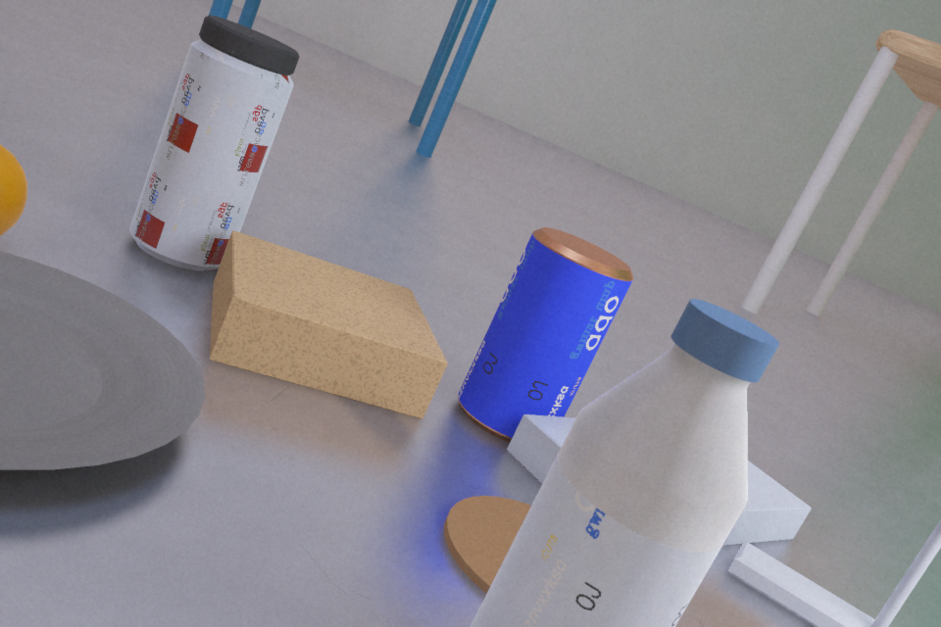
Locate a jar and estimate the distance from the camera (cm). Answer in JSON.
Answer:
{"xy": [213, 144], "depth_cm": 55.9}

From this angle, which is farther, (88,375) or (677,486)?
(88,375)

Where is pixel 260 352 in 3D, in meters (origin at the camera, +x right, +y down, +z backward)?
(-0.112, 0.021, -0.488)

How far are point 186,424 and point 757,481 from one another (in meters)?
0.38

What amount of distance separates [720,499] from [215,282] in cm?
39.2

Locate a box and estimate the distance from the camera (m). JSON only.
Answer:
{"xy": [322, 327], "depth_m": 0.491}

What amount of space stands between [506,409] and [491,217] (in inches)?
28.60

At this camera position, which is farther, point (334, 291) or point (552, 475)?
point (334, 291)

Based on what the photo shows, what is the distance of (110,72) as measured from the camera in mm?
1069

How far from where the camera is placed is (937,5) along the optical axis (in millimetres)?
3025

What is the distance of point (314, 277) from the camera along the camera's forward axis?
55.6cm

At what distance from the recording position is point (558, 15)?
9.570 feet

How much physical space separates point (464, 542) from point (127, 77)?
0.87 metres

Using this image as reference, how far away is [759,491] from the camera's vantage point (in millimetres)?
578

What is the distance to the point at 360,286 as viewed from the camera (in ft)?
1.90

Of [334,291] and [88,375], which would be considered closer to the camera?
[88,375]

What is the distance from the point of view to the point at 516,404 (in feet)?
1.77

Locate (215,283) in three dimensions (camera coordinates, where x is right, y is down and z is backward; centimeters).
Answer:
(-16.1, -1.9, -57.4)

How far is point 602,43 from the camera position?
2.96 meters
